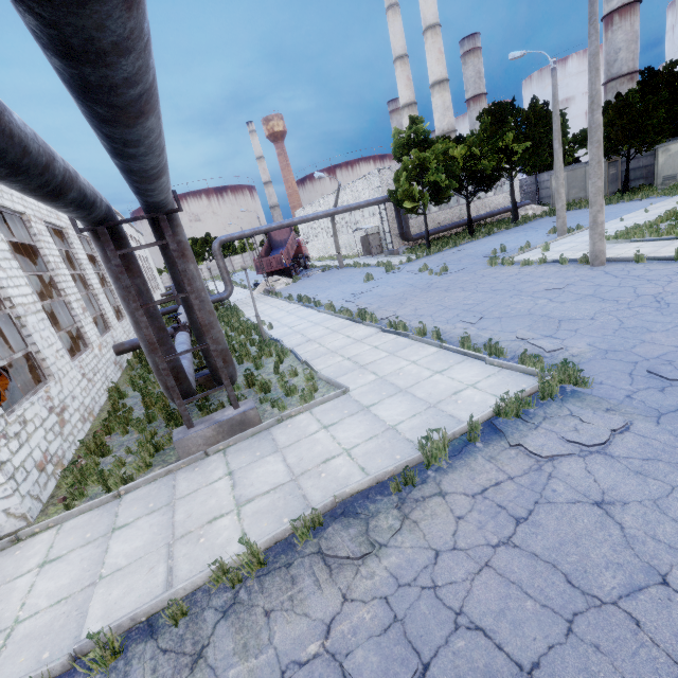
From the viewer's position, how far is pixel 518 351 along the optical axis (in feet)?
26.3

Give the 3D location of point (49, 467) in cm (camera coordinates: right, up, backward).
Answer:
(-650, -289, -761)

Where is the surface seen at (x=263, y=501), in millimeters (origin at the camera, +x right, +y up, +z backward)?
(-1213, -2605, -5430)

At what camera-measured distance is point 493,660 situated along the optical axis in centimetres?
290

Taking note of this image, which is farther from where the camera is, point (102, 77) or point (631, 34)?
point (631, 34)

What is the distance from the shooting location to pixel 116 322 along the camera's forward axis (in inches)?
725

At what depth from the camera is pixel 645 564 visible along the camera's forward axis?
329cm

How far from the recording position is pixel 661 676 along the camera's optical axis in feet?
8.43

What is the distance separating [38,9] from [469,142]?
30.2 metres

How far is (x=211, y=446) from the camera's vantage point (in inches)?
282

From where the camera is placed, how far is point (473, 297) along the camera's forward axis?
13.0 meters

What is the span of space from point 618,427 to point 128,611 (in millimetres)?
6957

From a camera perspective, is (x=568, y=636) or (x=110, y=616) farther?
(x=110, y=616)

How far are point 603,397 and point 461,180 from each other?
2629 cm

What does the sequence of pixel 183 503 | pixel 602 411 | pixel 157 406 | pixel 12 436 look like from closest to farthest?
1. pixel 602 411
2. pixel 183 503
3. pixel 12 436
4. pixel 157 406

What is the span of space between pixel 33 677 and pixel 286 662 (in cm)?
282

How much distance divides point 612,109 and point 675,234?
21497 millimetres

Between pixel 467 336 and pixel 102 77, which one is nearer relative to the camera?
pixel 102 77

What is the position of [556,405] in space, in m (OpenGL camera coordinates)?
(3.71, -1.13, -5.77)

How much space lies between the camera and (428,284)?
55.9 ft

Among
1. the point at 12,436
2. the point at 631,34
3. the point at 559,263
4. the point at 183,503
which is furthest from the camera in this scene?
the point at 631,34

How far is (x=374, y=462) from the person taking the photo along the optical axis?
5633 millimetres

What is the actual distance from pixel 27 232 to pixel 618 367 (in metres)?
17.8
